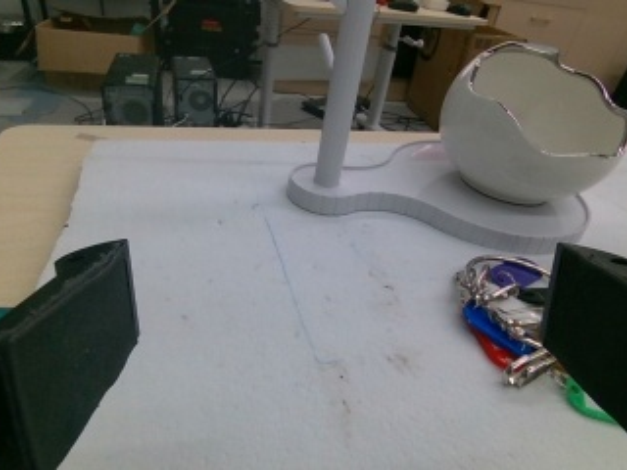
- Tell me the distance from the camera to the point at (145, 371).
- 190 mm
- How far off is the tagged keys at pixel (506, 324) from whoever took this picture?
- 230 mm
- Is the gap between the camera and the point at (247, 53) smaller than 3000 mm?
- yes
